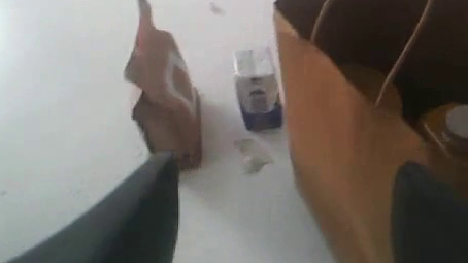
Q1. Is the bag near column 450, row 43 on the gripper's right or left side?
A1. That's right.

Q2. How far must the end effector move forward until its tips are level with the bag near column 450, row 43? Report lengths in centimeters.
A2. Around 33.4 cm to go.

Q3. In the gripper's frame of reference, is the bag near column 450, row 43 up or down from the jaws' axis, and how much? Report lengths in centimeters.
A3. The gripper should go 7.7 cm down.

